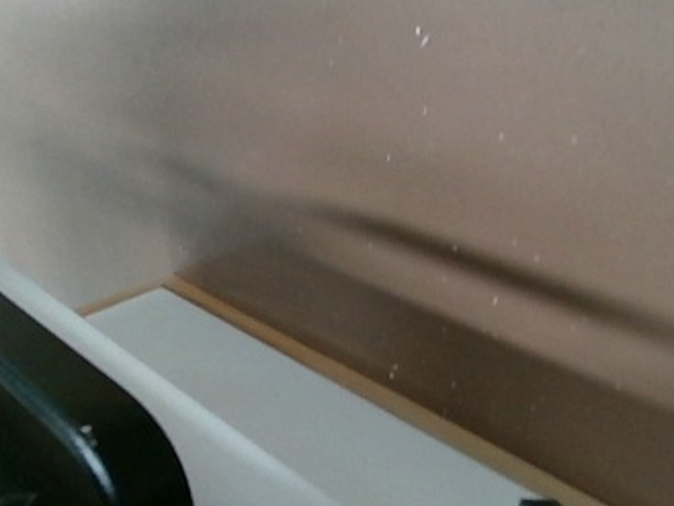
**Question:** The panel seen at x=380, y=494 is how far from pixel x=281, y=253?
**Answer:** About 12.0 cm

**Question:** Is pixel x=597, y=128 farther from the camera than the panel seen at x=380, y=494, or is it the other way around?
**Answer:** The panel seen at x=380, y=494

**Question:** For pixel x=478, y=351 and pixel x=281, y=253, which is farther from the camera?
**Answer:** Pixel x=281, y=253

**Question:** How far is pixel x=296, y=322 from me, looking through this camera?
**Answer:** About 35.2 cm

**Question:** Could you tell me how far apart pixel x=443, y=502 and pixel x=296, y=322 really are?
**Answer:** About 12.1 cm

